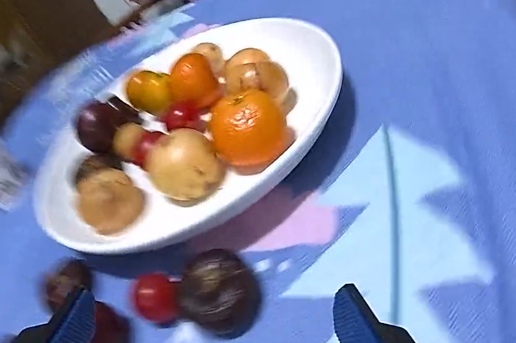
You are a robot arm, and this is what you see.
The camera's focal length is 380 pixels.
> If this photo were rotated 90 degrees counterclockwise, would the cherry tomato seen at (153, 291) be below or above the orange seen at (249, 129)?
Below
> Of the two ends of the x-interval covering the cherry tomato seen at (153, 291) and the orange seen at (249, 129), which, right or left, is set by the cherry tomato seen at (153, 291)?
Left
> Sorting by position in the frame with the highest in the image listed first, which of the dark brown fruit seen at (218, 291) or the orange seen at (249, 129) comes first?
The orange
